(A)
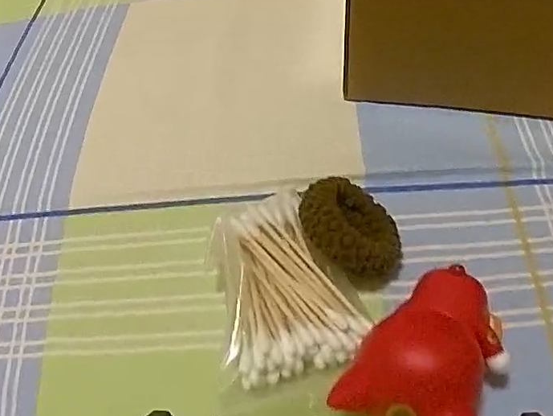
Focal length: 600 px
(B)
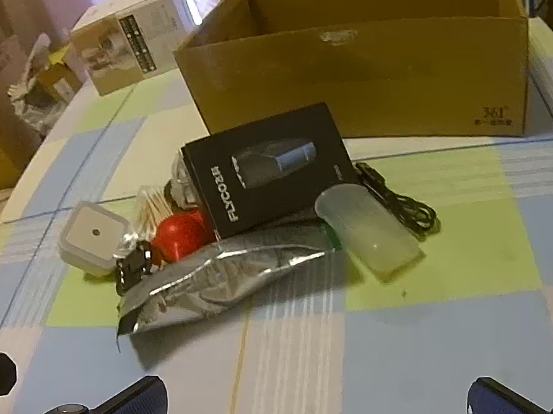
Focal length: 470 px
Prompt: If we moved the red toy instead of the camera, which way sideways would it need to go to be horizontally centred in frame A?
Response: left

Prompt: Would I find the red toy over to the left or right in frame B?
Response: left

